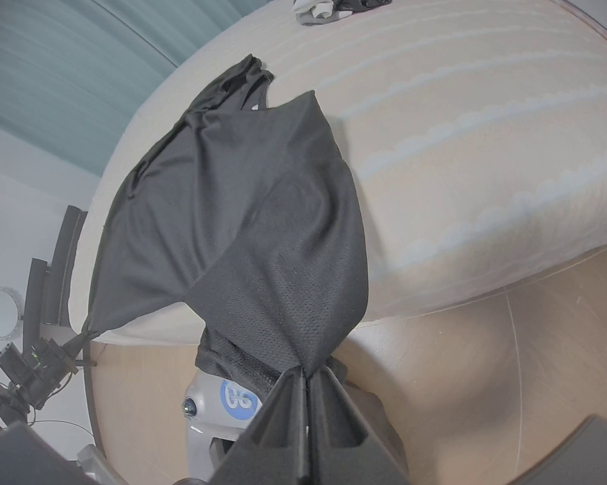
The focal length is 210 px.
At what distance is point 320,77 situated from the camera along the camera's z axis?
8.75 inches

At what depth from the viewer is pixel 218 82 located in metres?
0.308

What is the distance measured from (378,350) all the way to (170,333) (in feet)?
1.563

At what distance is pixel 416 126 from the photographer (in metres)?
0.148

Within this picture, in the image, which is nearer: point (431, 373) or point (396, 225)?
point (396, 225)

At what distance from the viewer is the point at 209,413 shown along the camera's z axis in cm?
31.3

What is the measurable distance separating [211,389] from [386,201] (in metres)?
0.451

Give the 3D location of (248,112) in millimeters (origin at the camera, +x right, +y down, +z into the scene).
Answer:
(-67, -160, 229)

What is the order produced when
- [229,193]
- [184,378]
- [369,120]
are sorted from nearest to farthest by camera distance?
1. [369,120]
2. [229,193]
3. [184,378]

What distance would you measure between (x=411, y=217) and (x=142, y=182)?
0.490 m

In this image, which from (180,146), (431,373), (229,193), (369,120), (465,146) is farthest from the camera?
(431,373)

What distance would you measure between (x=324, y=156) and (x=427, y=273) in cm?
11.5

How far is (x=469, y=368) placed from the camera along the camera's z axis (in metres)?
0.370

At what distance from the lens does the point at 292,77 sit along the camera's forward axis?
24.9 cm

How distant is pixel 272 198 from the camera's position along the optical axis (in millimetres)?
155

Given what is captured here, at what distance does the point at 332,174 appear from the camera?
0.145 meters

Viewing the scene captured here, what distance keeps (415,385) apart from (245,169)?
59.3cm

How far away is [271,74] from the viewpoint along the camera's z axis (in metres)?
0.264

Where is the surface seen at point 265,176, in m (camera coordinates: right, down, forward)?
(-0.033, -0.058, 0.175)

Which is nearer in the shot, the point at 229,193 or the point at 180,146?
the point at 229,193

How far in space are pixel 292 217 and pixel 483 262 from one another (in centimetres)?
14.8

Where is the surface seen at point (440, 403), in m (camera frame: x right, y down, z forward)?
(0.353, 0.400, 0.374)

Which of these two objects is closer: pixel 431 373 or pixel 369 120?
pixel 369 120
